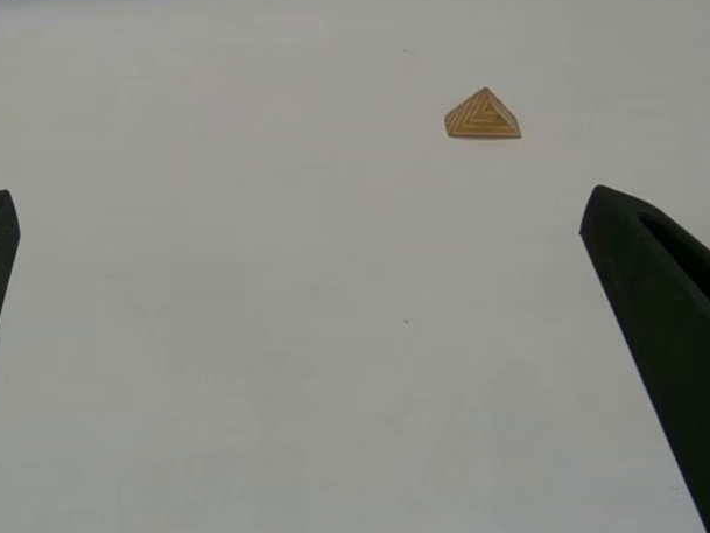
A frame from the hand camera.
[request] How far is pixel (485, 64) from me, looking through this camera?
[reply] 58.2 cm
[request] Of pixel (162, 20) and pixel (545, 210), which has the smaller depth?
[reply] Pixel (545, 210)
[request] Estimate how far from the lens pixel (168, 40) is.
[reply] 59.4 cm
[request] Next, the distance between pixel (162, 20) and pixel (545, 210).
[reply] 36.6 cm
